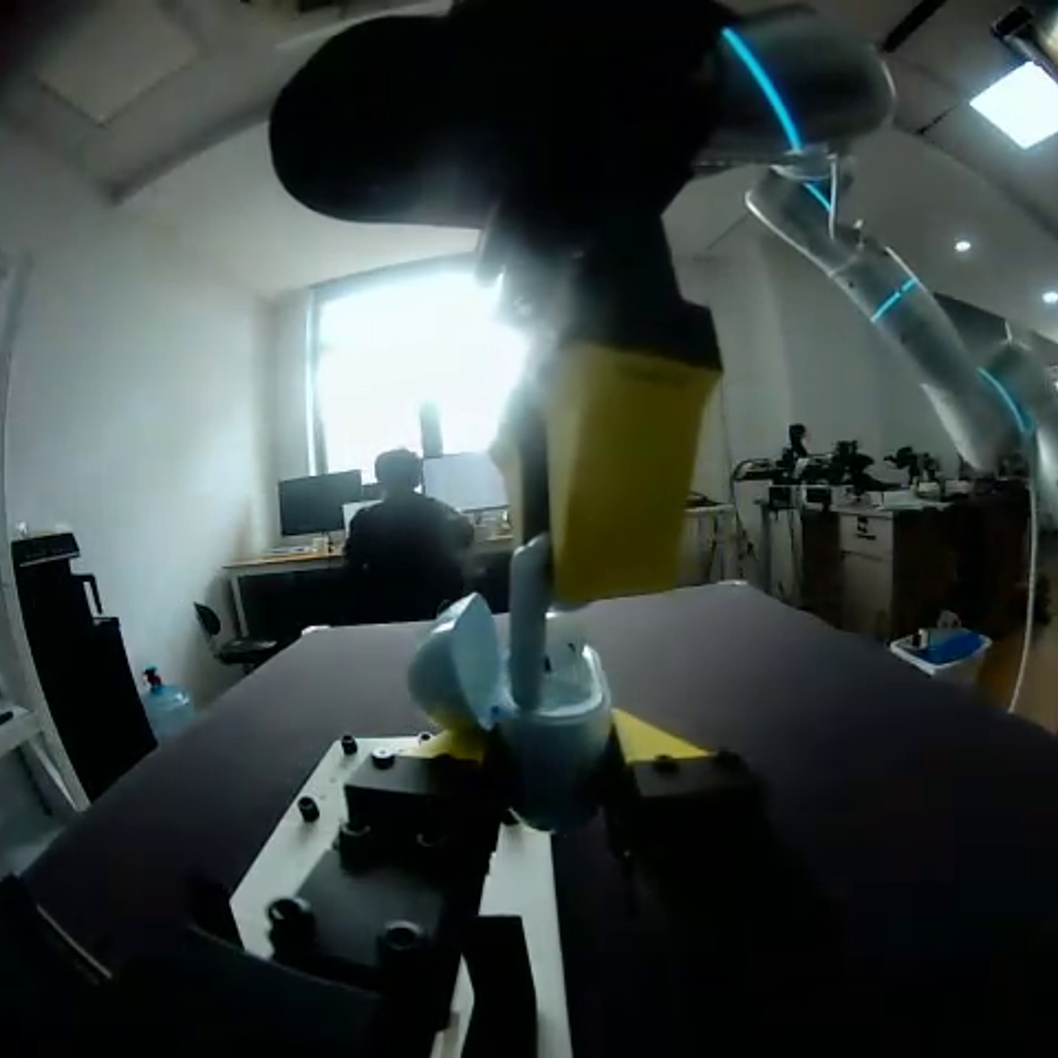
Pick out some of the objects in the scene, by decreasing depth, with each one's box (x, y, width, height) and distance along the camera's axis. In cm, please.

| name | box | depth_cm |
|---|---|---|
| computer monitor | [278, 469, 83, 69] | 238.2 |
| computer monitor | [423, 452, 86, 59] | 221.8 |
| black office chair | [194, 602, 86, 70] | 148.4 |
| white metal plate | [229, 736, 342, 322] | 16.9 |

